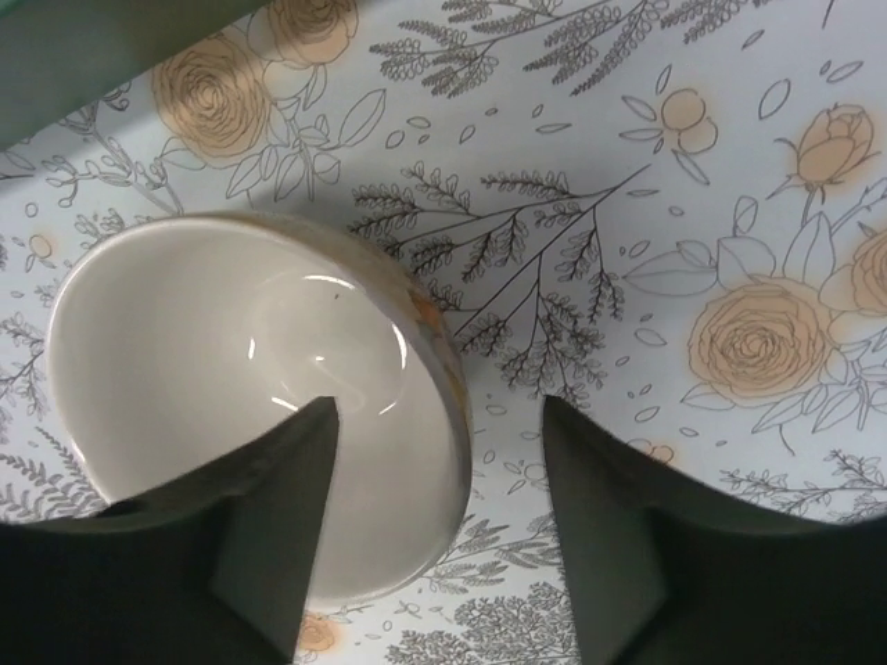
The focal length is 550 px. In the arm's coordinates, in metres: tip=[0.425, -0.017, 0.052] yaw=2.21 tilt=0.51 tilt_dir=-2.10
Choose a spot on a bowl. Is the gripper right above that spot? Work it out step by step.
Bowl: pixel (198, 326)
Going straight down, the gripper lands at: (464, 353)
Gap right in the image ≈ -0.080 m
Gap up in the image ≈ 0.012 m
Image right, in the arm's axes = (cos(yaw), sin(yaw)) = (cos(2.21), sin(2.21)) = (-0.597, 0.803)
Image up, in the arm's axes = (-sin(yaw), cos(yaw)) = (-0.803, -0.597)
Move = gap right × image right + gap up × image up = -0.080 × (-0.597, 0.803) + 0.012 × (-0.803, -0.597) = (0.038, -0.071) m
New position = tip + move = (0.425, -0.017) + (0.038, -0.071) = (0.463, -0.088) m
Distance to move = √(0.038² + (-0.071)²) = 0.081 m
Lined up (within 0.02 m)? 0.081 ≥ 0.02, so no
